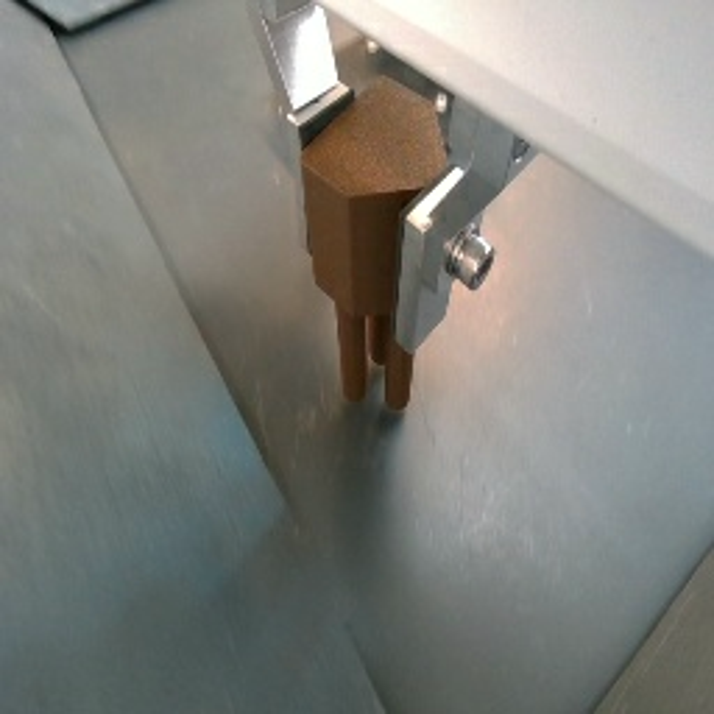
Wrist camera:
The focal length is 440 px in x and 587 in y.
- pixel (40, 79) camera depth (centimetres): 29.7
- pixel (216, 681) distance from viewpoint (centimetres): 12.2
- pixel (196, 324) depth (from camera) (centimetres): 23.7
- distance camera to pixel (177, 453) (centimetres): 16.3
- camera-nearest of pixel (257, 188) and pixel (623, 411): pixel (623, 411)
